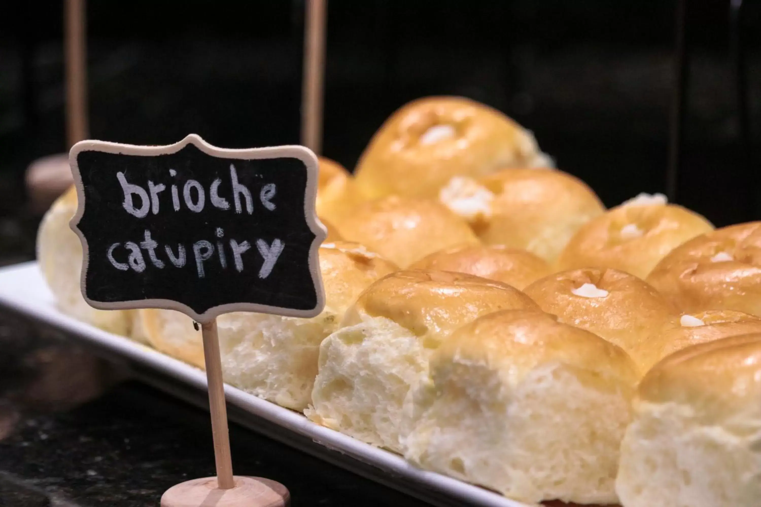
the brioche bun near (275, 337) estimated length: 6.9 cm.
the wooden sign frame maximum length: 6.5 cm.
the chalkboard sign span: 6.6 cm.
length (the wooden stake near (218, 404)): 4.6 cm.
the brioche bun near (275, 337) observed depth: 44.0 cm.
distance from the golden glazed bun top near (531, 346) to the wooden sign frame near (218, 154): 9.7 cm.
